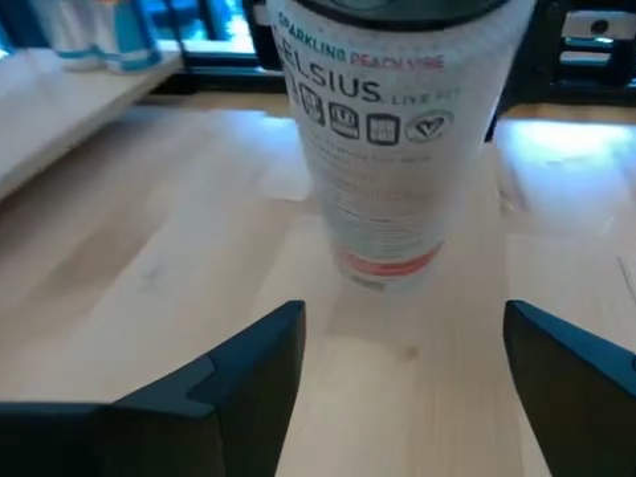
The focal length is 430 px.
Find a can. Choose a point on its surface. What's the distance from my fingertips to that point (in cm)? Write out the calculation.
Where the fingertips would meet: at (402, 318), depth ≈ 11.0 cm
Can: at (130, 52), depth ≈ 39.0 cm
Forward = object depth − fingertip depth = 39.0 − 11.0 = 28.0 cm
Right of the fingertips ≈ -22.4 cm
Down from the fingertips ≈ -19.4 cm
Total distance = √(forward² + right² + down²) = √(28.0² + (-22.4)² + (-19.4)²) = 40.8 cm
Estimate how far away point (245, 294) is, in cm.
24.7
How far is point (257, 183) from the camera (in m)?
0.33
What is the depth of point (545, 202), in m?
0.30
